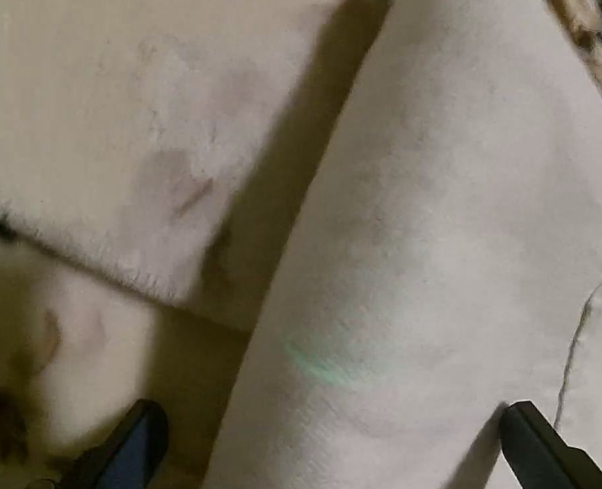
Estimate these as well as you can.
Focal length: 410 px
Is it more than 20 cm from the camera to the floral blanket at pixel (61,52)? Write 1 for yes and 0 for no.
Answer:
0
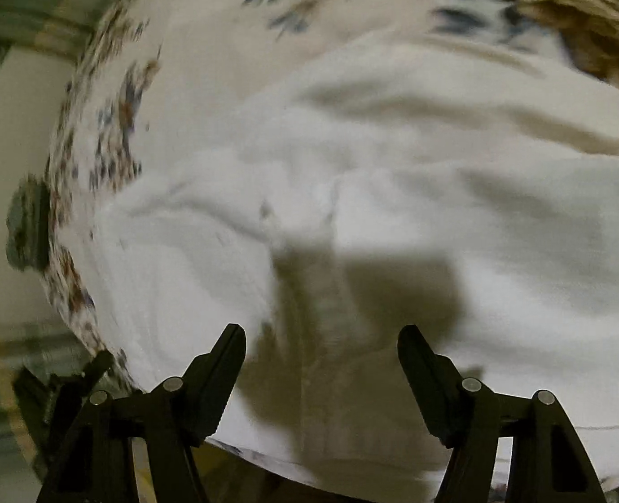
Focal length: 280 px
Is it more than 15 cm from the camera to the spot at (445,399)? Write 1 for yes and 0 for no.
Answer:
0
